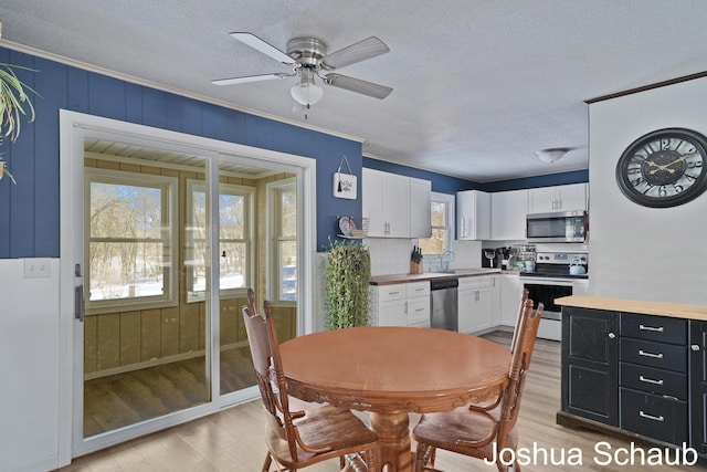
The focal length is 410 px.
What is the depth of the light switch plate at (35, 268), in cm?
241.4
